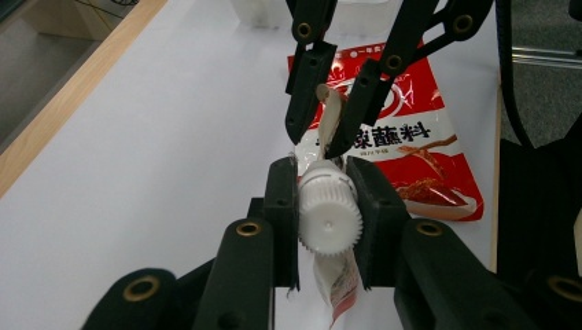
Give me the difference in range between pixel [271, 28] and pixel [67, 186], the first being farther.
That's about 0.083 metres.
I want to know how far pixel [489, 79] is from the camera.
It's 0.318 metres away.
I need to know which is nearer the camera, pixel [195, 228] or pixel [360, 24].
Pixel [195, 228] is nearer.
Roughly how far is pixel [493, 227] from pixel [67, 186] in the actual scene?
Around 0.431 metres, point to point.
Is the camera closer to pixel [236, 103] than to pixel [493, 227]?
No
